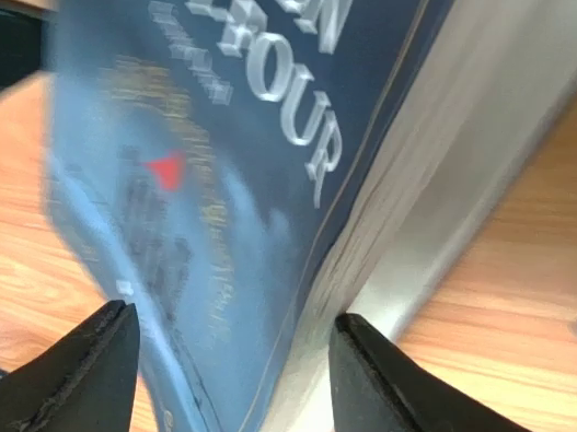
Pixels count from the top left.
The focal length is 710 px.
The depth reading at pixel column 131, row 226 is 20.0 cm.
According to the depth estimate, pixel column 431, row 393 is 9.7 cm from the camera.
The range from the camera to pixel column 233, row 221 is 15.9 cm.
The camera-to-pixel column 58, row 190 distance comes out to 23.3 cm.
